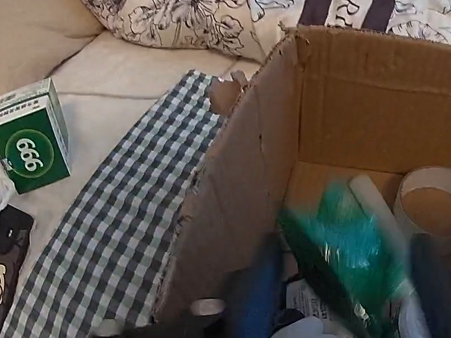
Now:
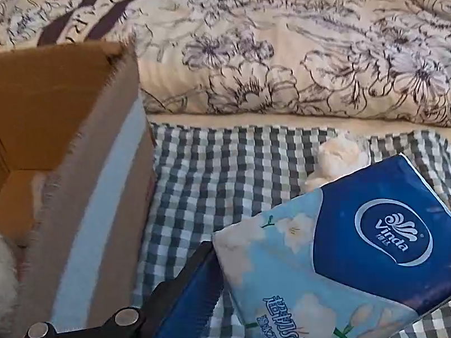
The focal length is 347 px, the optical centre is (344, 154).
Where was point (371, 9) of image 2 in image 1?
out of view
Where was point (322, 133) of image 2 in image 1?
out of view
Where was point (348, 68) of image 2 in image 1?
out of view
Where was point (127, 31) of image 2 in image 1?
[415, 28]
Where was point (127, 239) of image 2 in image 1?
out of view
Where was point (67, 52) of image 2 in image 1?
out of view
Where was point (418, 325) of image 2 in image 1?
out of view
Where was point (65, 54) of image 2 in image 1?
out of view
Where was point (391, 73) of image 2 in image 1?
out of view
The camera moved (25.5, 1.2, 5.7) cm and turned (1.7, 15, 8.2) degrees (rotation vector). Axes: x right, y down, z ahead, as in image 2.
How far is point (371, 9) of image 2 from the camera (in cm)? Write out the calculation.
In image 1: out of view, so can't triangulate
Estimated depth ≈ 56.7 cm
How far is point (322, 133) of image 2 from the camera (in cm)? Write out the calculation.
In image 1: out of view, so can't triangulate
Estimated depth ≈ 39.3 cm
